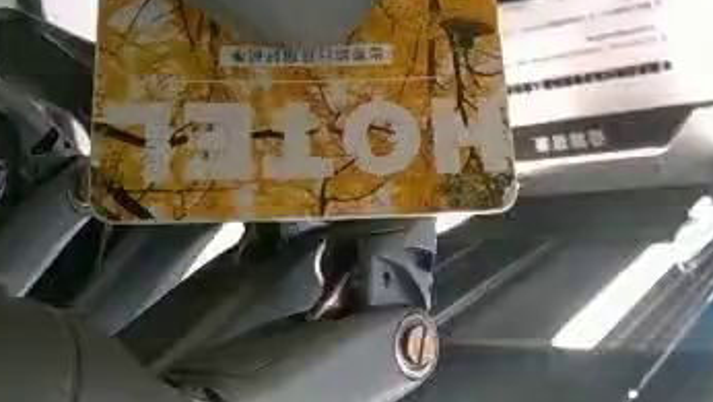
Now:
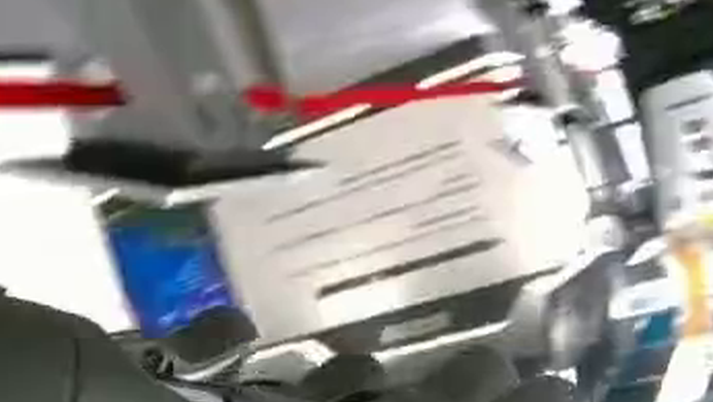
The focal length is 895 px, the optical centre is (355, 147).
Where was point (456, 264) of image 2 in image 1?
[625, 83]
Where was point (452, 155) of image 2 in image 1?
out of view
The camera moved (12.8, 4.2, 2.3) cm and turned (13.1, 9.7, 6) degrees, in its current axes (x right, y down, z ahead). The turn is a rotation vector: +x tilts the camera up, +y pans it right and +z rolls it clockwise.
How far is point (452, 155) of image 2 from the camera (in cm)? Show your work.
Same point in image 1: out of view, so can't triangulate
Estimated depth ~ 803.1 cm
